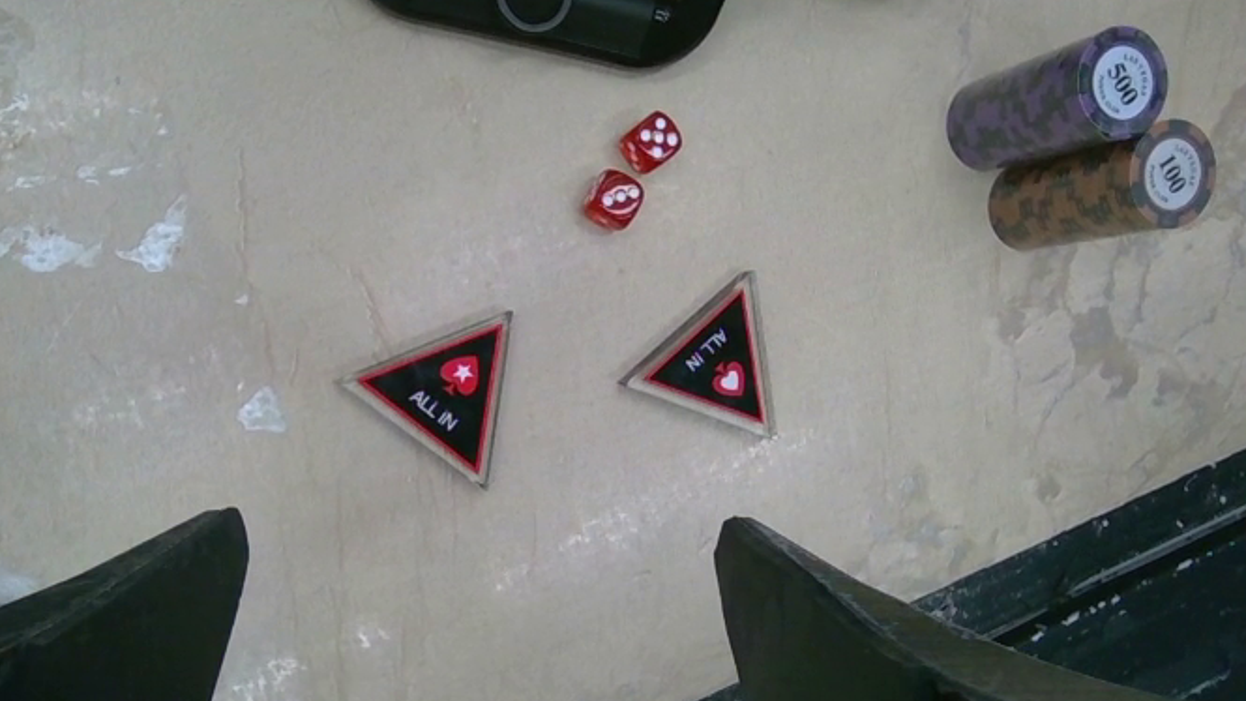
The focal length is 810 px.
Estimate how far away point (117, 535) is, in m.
0.29
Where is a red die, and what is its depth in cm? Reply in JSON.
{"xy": [651, 143], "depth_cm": 30.7}
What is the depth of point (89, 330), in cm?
28.6
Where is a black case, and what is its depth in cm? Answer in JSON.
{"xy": [628, 27], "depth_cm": 29.6}
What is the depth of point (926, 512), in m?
0.37
